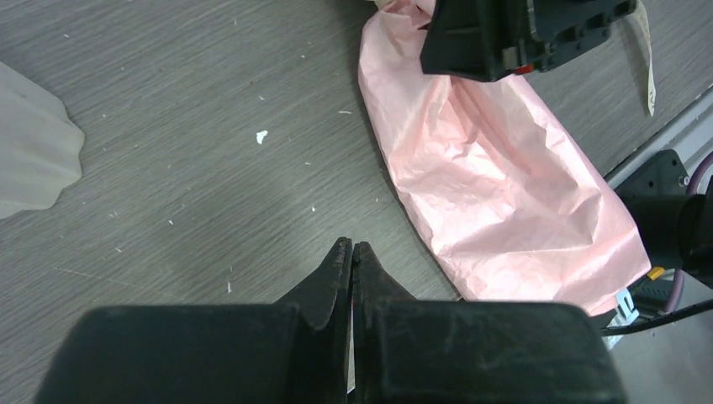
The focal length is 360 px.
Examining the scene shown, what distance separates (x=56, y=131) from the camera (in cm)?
18.9

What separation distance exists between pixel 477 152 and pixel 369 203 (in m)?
0.09

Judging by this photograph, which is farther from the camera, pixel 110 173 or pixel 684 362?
pixel 684 362

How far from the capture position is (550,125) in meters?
0.24

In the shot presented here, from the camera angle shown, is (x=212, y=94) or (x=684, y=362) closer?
(x=212, y=94)

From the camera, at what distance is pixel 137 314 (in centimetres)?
3.4

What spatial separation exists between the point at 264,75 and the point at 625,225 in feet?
0.94

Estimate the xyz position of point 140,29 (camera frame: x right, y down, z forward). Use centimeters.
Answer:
(-14.1, -11.4, 23.5)

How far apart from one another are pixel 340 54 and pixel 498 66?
145 mm

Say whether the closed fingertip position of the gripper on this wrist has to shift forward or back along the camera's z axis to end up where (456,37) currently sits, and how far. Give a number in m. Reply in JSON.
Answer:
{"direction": "forward", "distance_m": 0.044}

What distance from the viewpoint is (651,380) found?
13.76 inches

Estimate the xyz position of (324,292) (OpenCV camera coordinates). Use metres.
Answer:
(-0.008, 0.022, 0.090)

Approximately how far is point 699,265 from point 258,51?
351 millimetres

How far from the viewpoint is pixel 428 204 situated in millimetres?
269

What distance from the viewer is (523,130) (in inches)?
9.72

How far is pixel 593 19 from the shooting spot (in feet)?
0.52

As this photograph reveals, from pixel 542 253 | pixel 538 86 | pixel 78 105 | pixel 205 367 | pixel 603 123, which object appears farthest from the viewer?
pixel 603 123

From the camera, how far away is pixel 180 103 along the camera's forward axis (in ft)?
0.79

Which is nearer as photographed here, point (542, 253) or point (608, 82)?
point (542, 253)

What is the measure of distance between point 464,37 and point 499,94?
0.07 metres

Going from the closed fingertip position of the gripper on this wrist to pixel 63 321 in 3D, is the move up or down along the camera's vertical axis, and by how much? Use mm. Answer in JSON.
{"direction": "down", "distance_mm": 53}

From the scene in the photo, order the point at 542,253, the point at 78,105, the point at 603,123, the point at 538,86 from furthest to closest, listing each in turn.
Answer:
the point at 603,123 > the point at 538,86 > the point at 542,253 > the point at 78,105

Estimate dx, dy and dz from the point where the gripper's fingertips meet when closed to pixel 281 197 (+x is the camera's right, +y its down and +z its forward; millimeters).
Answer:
(-51, -23, 108)

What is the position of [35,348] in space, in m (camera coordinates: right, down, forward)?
(-0.190, 0.085, 0.213)

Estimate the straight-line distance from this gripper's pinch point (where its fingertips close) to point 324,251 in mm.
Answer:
119

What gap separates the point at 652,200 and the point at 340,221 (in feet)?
0.88

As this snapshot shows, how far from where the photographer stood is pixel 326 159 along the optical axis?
0.27 m
